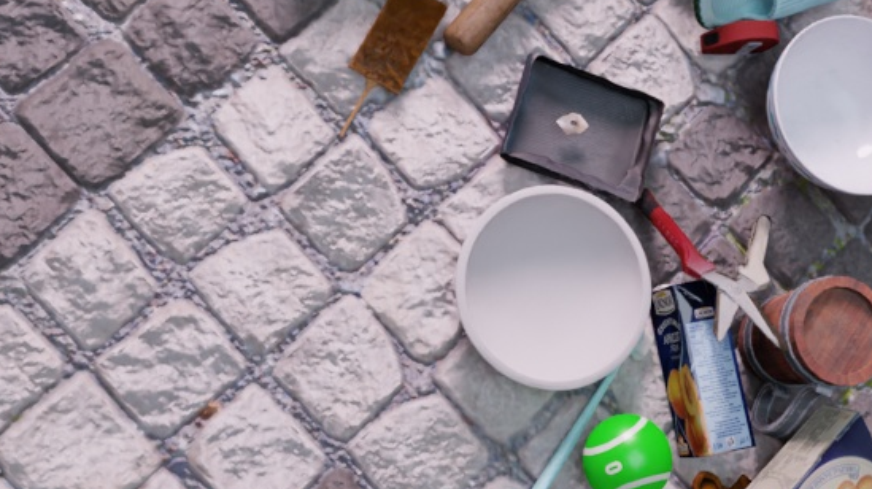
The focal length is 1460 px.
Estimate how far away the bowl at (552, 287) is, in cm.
107.9
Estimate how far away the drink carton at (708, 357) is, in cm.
109.2
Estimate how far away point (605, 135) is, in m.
1.11
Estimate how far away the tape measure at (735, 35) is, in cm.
117.1
